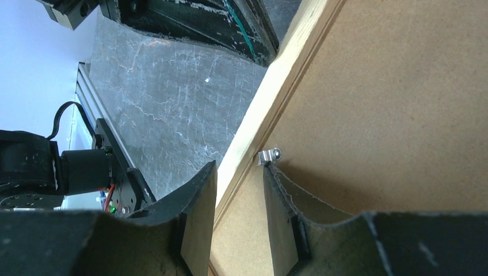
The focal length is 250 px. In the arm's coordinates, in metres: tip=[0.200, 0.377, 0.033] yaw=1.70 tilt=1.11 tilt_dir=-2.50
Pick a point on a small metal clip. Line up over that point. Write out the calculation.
Small metal clip: at (268, 155)
Spot straight below the gripper: (256, 165)
Error right in the picture ≈ 0.010 m
Error up in the picture ≈ 0.007 m
Picture right, in the arm's axes = (cos(yaw), sin(yaw)) = (cos(1.70), sin(1.70)) = (-0.129, 0.992)
Picture up, in the arm's axes = (-sin(yaw), cos(yaw)) = (-0.992, -0.129)
Move = error right * picture right + error up * picture up = 0.010 * (-0.129, 0.992) + 0.007 * (-0.992, -0.129) = (-0.008, 0.009) m
Target = tip + move = (0.200, 0.377) + (-0.008, 0.009) = (0.192, 0.386) m
Distance to move = sqrt((-0.008)^2 + 0.009^2) = 0.012 m
Lined up before the move (within 0.02 m)? 0.012 < 0.02, so yes
